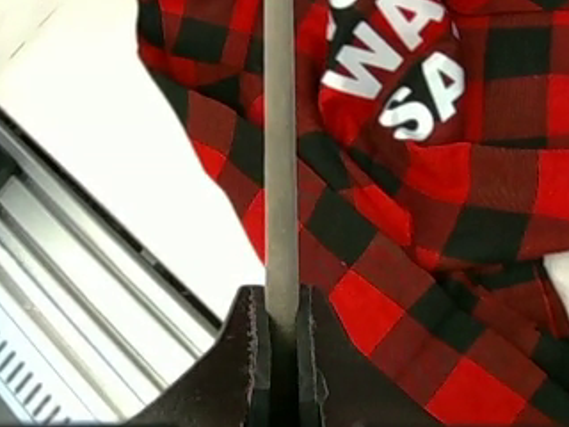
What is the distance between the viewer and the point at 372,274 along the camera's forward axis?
1.234 ft

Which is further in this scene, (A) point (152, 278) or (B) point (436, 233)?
(A) point (152, 278)

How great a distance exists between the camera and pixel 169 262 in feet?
1.50

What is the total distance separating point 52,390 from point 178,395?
0.40 meters

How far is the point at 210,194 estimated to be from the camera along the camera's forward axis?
0.46 meters

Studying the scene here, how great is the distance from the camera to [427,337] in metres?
0.36

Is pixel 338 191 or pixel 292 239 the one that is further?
pixel 338 191

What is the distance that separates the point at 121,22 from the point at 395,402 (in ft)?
1.64

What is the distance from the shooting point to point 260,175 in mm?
425

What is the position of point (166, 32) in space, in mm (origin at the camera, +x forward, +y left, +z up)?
(472, 80, 122)

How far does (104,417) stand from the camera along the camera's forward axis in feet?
1.44

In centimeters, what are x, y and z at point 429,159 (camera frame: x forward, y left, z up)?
(40.2, -8.4, 3.1)

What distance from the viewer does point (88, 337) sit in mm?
459

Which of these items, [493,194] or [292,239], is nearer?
[292,239]

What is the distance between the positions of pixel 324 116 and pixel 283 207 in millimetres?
284

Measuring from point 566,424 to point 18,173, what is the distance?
1.335 feet

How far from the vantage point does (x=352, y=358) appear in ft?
0.33

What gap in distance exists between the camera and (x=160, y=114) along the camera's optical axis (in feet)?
1.63

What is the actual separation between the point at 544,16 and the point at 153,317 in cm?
31.0

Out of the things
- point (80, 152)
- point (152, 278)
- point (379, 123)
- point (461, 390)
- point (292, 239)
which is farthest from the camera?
point (80, 152)

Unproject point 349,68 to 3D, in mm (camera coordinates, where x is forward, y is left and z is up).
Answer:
(402, -37, 84)

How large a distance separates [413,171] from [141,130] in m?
0.20

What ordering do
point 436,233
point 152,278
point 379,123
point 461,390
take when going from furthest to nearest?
point 152,278 → point 379,123 → point 436,233 → point 461,390
